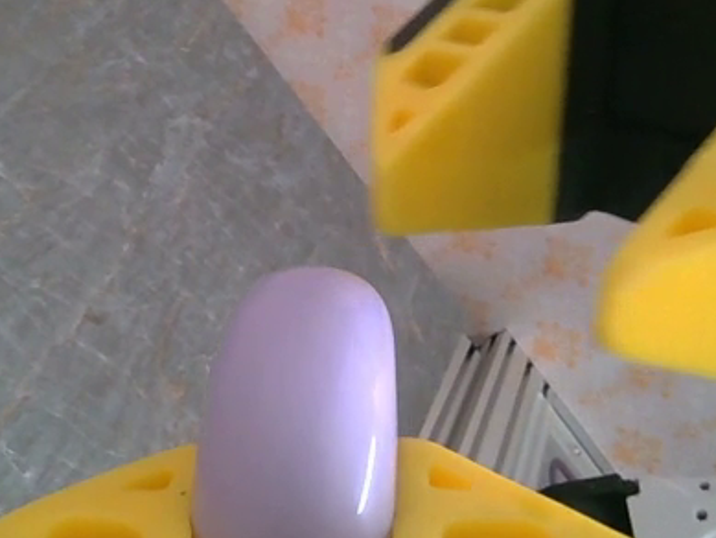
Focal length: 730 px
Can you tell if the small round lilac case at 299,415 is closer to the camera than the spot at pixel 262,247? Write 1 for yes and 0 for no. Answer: 1
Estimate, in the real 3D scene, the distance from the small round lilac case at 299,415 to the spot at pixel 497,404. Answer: 662 mm
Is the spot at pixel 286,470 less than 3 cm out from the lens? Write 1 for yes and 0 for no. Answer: 0
